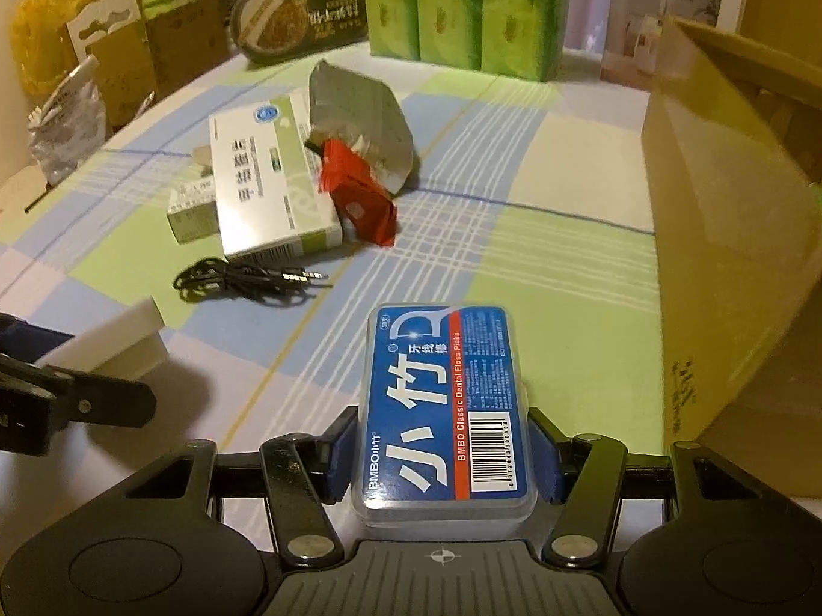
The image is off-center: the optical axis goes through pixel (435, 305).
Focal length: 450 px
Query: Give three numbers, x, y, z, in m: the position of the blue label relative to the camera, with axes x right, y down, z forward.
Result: 0.002, 0.028, 0.126
